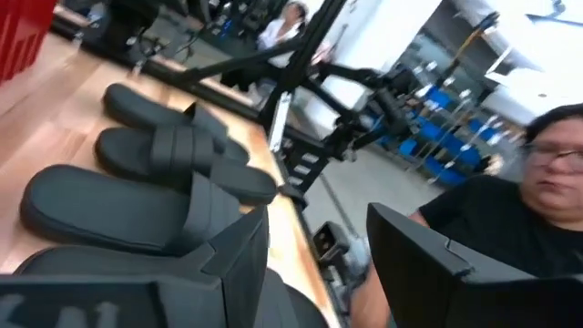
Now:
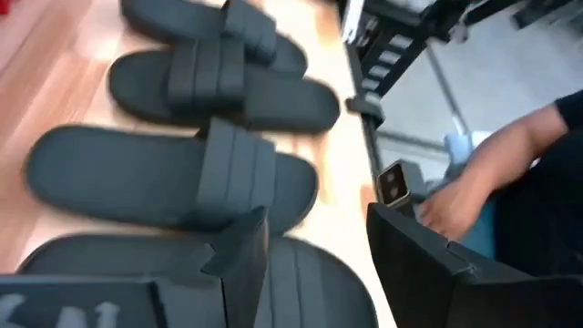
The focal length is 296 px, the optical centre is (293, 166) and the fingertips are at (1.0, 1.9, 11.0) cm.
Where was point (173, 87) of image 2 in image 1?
[156, 152]
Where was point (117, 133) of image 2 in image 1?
[106, 178]
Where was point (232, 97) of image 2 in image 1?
[203, 165]
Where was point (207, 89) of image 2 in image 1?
[183, 158]
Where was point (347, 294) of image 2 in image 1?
[312, 320]
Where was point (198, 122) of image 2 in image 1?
[171, 183]
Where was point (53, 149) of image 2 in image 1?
[49, 182]
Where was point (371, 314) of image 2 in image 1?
out of view
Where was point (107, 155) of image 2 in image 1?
[98, 192]
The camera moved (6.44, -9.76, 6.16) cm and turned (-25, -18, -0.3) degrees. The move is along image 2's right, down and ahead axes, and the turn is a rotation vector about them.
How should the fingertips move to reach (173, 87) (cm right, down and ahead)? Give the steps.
Same point in image 1: (156, 152)
Lens distortion: small
With the camera's turn undone = (156, 152) rotated by (25, 18, 0.3) degrees = (250, 17)
Parallax in x = 250 - 173 = 77 px
Pixels from centre = 250 - 293 = -43 px
Depth = (focal length * move right - pixels from centre * move ahead) / parallax = (296 * 6.44 - (-43) * 6.16) / 77 = (1906.24 - (-264.88)) / 77 = 2171.12 / 77 = 28.2 cm
Right of the camera = (x - centre x) * depth / focal length = (173 - 293) * 28.2 / 296 = -11.4 cm
Down from the camera = (y - centre y) * depth / focal length = (87 - 166) * 28.2 / 296 = -7.5 cm
Offset = (right, down, depth) - fingertips = (-11.4, -7.5, 28.2) - (1.0, 1.9, 11.0) = (-12.4, -9.4, 17.2) cm
Would closing now pinch that exact spot? no
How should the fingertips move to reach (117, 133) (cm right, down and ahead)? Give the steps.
Same point in image 1: (106, 178)
Lens distortion: small
With the camera's turn undone = (106, 178) rotated by (25, 18, 0.3) degrees = (210, 48)
Parallax in x = 210 - 117 = 93 px
Pixels from centre = 210 - 293 = -83 px
Depth = (focal length * move right - pixels from centre * move ahead) / parallax = (296 * 6.44 - (-83) * 6.16) / 93 = (1906.24 - (-511.28)) / 93 = 2417.52 / 93 = 26.0 cm
Right of the camera: about -15.7 cm
Down from the camera: about -3.0 cm
Offset = (right, down, depth) - fingertips = (-15.7, -3.0, 26.0) - (1.0, 1.9, 11.0) = (-16.7, -4.9, 15.0) cm
Would closing now pinch that exact spot? no
